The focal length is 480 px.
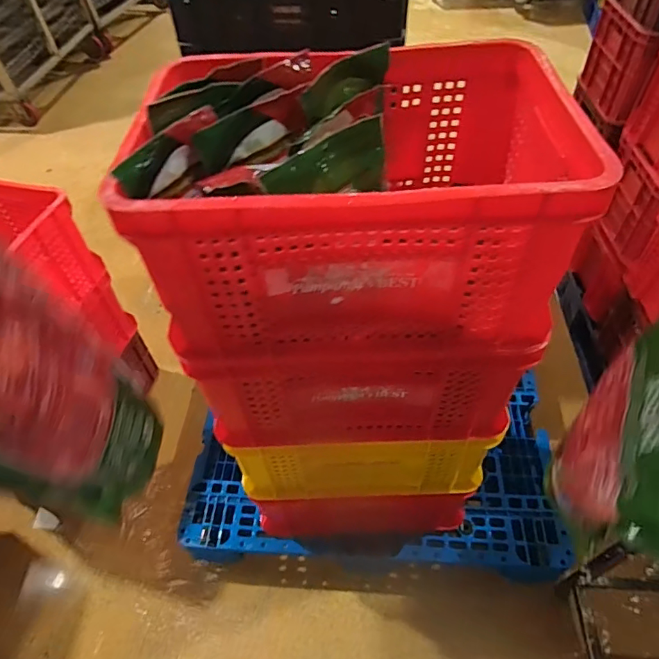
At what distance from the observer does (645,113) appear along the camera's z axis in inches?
54.07

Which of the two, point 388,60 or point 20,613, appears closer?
point 388,60

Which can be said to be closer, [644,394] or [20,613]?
[644,394]

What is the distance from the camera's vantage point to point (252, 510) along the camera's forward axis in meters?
1.283

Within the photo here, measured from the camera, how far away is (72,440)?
246 mm

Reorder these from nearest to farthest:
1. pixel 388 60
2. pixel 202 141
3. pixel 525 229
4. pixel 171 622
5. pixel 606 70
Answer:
pixel 525 229 < pixel 202 141 < pixel 388 60 < pixel 171 622 < pixel 606 70

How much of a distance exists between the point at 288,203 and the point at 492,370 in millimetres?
409

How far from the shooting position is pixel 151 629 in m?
1.243

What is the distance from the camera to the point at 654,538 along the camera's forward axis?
25.5 centimetres

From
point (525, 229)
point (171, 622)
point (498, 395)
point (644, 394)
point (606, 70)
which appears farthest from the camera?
point (606, 70)

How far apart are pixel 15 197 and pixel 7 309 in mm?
1300

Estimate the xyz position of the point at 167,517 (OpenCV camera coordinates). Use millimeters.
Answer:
(-507, 589, 1517)

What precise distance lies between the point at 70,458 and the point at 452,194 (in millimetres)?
380

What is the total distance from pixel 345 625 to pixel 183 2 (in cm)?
146.8

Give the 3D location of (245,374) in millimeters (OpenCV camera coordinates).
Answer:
(-119, 64, 692)

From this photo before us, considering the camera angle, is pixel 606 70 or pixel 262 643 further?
pixel 606 70

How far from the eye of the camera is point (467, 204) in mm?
463

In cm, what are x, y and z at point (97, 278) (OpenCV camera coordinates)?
(-62.8, -13.8, 131.0)

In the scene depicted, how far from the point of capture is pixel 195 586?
1307 mm

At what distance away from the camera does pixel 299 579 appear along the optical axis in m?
1.294

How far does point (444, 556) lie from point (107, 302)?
111.3 centimetres

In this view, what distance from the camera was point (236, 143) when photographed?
0.584 m

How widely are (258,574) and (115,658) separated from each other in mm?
387
